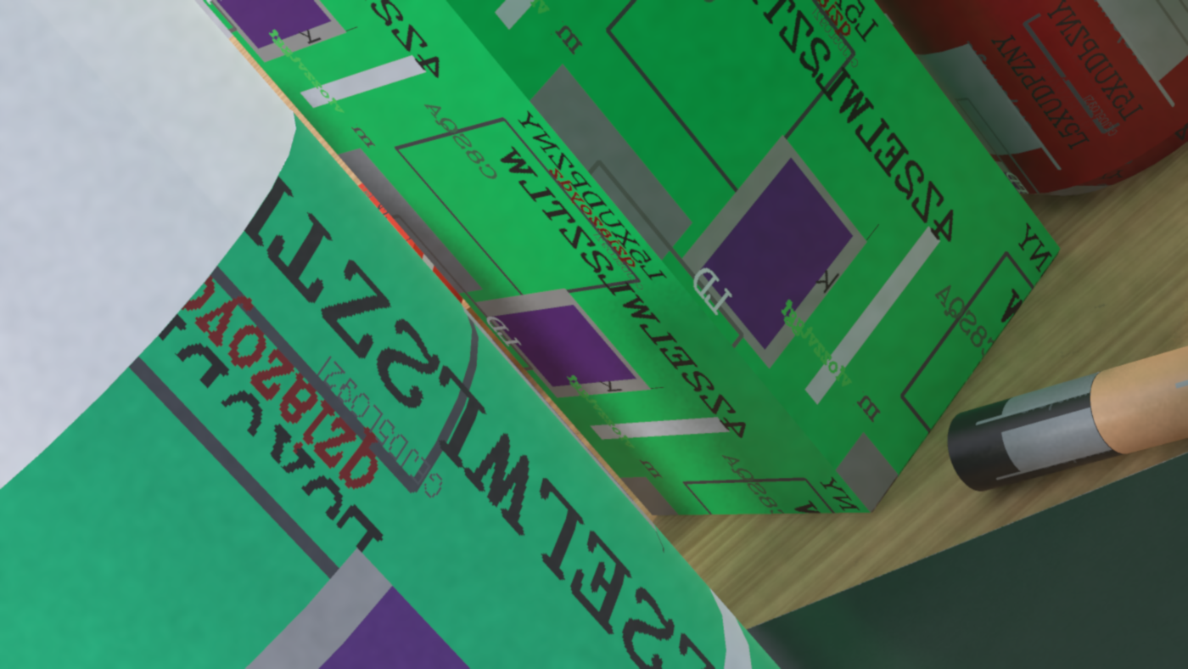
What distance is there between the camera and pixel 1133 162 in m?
0.48

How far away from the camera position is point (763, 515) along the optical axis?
0.48m

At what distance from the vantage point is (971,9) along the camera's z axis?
1.542 ft

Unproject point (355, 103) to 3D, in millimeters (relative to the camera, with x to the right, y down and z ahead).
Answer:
(-44, -43, 457)

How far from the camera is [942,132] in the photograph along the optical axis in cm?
46.9

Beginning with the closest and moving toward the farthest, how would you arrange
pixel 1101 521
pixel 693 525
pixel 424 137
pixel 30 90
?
pixel 30 90 < pixel 1101 521 < pixel 424 137 < pixel 693 525

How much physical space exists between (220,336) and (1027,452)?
0.21 metres

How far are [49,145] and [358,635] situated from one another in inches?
2.22

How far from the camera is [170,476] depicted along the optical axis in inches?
9.25

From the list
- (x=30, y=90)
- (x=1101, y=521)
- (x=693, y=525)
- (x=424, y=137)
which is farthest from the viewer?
(x=693, y=525)

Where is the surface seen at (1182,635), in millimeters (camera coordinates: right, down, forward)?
(84, 43, 352)

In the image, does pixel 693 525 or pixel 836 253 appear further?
pixel 693 525

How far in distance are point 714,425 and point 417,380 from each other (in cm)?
21.4

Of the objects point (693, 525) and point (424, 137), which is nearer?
point (424, 137)

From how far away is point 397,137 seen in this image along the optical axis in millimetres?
457

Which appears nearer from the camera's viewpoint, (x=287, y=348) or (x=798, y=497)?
(x=287, y=348)

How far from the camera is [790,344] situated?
446 mm

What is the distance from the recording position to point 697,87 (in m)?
0.44

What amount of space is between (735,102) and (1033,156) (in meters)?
0.08

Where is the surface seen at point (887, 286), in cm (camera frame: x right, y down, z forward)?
(5.4, -0.9, 45.9)

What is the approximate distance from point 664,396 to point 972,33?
3.58 inches

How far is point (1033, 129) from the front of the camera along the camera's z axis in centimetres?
48.3

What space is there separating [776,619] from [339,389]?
19.7 cm
